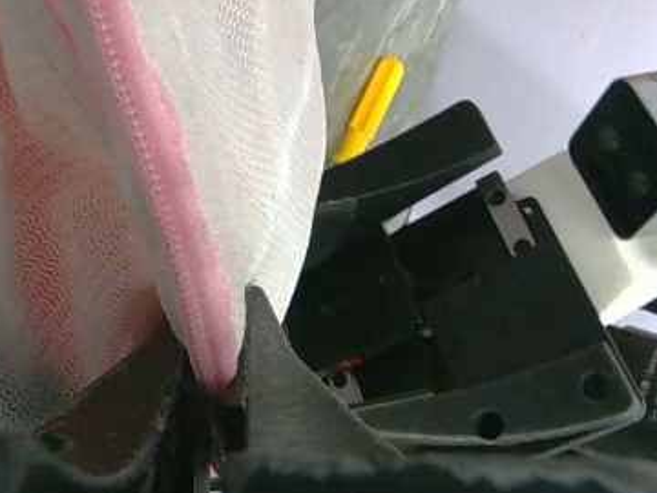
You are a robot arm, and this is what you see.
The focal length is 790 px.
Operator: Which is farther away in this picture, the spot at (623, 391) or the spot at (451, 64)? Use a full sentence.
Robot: Depth comparison of the spot at (623, 391) and the spot at (451, 64): the farther is the spot at (451, 64).
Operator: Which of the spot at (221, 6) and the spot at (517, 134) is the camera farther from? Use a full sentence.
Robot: Between the spot at (517, 134) and the spot at (221, 6), the one that lies farther from the camera is the spot at (517, 134).
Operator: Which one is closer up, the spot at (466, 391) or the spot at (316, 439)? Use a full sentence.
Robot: Checking the spot at (466, 391) against the spot at (316, 439), the one with less depth is the spot at (316, 439).
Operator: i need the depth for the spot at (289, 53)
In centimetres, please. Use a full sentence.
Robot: The distance between the lens and the spot at (289, 53) is 15.1 cm.
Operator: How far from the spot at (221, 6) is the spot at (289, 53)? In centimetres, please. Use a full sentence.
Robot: The direct distance between the spot at (289, 53) and the spot at (221, 6) works out to 2.6 cm.
